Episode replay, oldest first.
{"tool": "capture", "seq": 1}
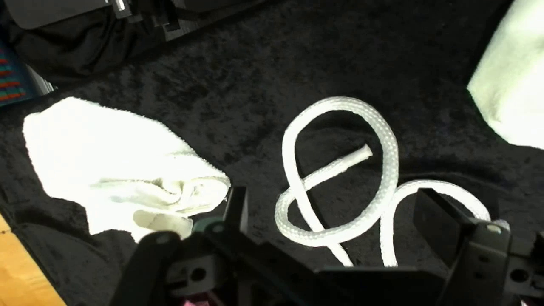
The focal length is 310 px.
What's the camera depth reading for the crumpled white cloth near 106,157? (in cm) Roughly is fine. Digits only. 36
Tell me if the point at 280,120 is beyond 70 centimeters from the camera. No.
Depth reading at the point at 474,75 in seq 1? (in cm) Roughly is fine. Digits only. 28
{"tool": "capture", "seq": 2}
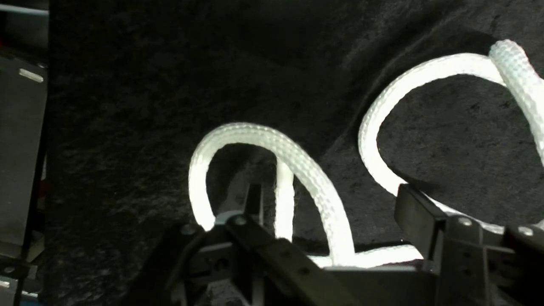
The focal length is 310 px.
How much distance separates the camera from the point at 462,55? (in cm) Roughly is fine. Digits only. 21
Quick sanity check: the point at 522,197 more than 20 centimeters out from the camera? Yes.
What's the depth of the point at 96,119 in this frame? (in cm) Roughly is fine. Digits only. 23
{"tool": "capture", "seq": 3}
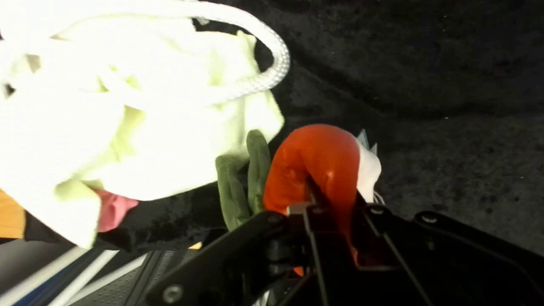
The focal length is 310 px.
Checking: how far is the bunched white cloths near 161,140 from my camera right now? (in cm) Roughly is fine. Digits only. 27
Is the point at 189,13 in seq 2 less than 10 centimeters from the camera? No.
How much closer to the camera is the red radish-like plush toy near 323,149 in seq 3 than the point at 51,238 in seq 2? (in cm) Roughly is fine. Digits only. 11
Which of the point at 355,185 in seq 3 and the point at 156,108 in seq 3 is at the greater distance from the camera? point at 156,108 in seq 3
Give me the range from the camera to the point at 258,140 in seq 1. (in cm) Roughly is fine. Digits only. 36
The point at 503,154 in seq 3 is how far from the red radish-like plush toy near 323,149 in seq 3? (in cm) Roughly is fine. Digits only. 23
